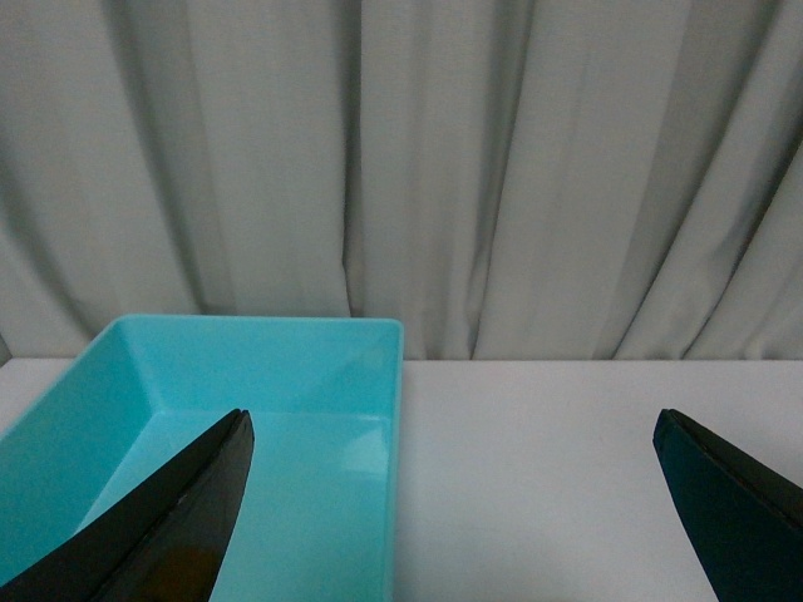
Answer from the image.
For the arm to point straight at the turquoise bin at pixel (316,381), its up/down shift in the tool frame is 20.7 cm down.
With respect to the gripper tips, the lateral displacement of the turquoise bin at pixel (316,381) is 8.2 cm to the left.
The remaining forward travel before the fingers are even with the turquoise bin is 27.2 cm.
